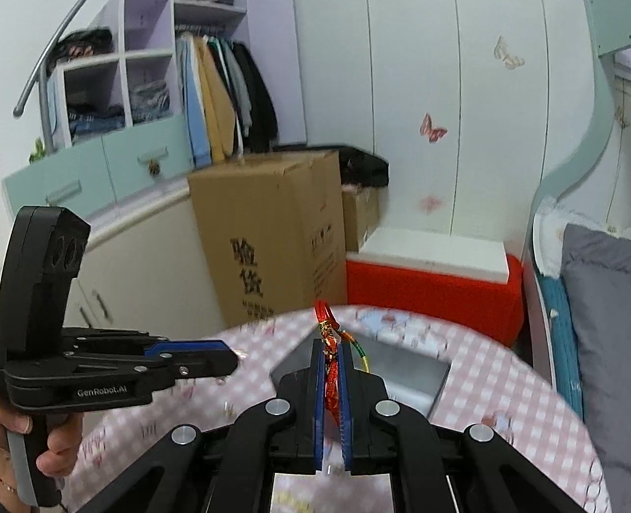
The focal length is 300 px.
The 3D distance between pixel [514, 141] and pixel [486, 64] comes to 34.8 centimeters.
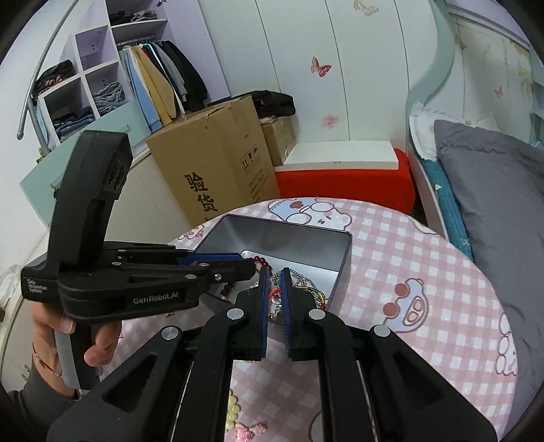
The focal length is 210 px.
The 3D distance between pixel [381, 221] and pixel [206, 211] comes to 90.1 centimeters.
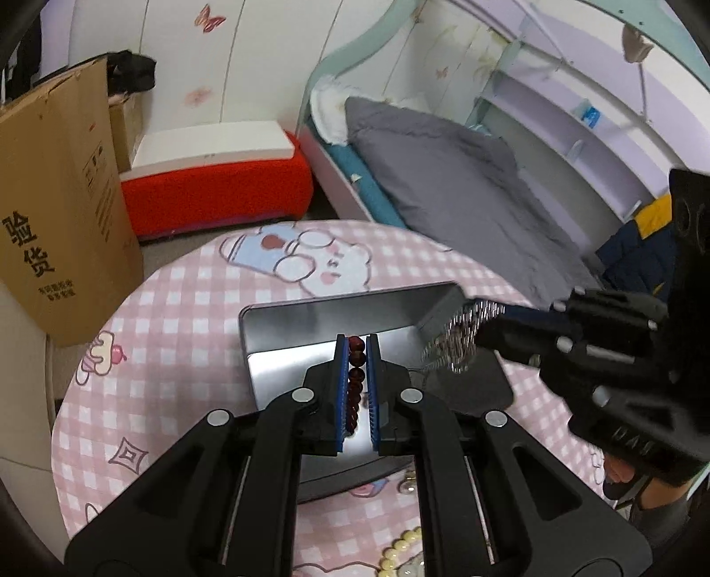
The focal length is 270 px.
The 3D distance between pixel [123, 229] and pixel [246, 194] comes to 48.5 centimeters.
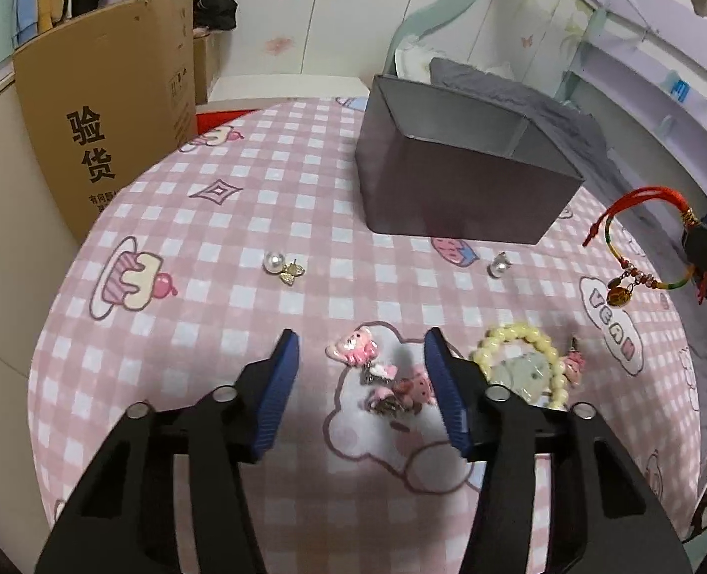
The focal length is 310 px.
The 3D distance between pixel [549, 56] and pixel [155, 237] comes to 195.2 centimeters.
